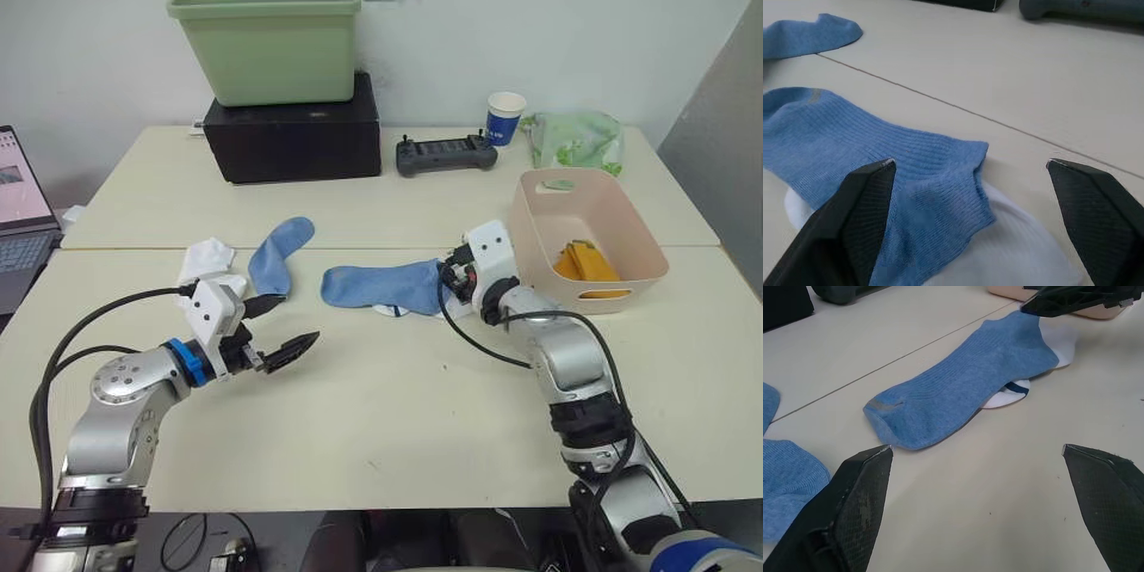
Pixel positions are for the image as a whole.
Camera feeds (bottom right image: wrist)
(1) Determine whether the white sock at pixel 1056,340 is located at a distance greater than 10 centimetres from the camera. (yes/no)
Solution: Yes.
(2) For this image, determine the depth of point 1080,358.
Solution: 27.5 centimetres.
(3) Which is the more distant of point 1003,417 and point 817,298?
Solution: Point 817,298.
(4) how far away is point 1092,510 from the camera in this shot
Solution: 8.0 centimetres.
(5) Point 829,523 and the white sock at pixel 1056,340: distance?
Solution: 32.6 centimetres.
